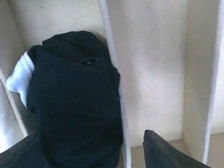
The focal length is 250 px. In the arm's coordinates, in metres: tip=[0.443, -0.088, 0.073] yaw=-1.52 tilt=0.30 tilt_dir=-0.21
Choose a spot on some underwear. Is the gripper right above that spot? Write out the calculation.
Underwear: pixel (74, 108)
Spot straight below the gripper: (94, 135)
Gap right in the image ≈ -0.010 m
Gap up in the image ≈ 0.020 m
Image right, in the arm's axes = (cos(yaw), sin(yaw)) = (cos(-1.52), sin(-1.52)) = (0.051, -0.999)
Image up, in the arm's axes = (-sin(yaw), cos(yaw)) = (0.999, 0.051)
Move = gap right × image right + gap up × image up = -0.010 × (0.051, -0.999) + 0.020 × (0.999, 0.051) = (0.019, 0.011) m
New position = tip + move = (0.443, -0.088) + (0.019, 0.011) = (0.462, -0.077) m
Length of the move = √(0.019² + 0.011²) = 0.022 m
Lined up (within 0.02 m)? 0.022 ≥ 0.02, so no
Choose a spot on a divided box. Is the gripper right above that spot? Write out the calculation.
Divided box: pixel (166, 63)
Spot straight below the gripper: (94, 135)
Gap right in the image ≈ 0.056 m
Gap up in the image ≈ 0.020 m
Image right, in the arm's axes = (cos(yaw), sin(yaw)) = (cos(-1.52), sin(-1.52)) = (0.051, -0.999)
Image up, in the arm's axes = (-sin(yaw), cos(yaw)) = (0.999, 0.051)
Move = gap right × image right + gap up × image up = 0.056 × (0.051, -0.999) + 0.020 × (0.999, 0.051) = (0.023, -0.055) m
New position = tip + move = (0.443, -0.088) + (0.023, -0.055) = (0.466, -0.143) m
Length of the move = √(0.023² + (-0.055)²) = 0.060 m
Lined up (within 0.02 m)? 0.060 ≥ 0.02, so no
